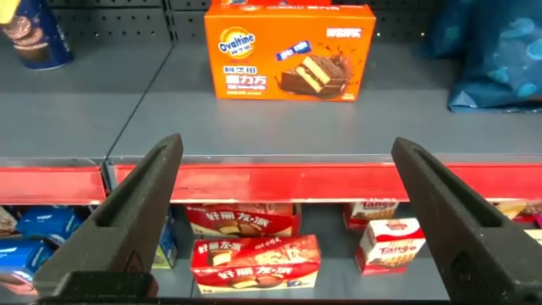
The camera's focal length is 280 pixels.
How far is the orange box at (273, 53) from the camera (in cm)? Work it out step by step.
Physical size ≈ 18.7 cm
Endpoints: (209, 53), (367, 53)
Apparent size = 367 - 209 = 158 px
Distance = focal length × physical size / apparent size = 280 × 18.7 / 158 = 33.1 cm
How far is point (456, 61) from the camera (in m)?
0.423
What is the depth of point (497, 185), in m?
0.279
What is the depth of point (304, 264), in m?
0.493
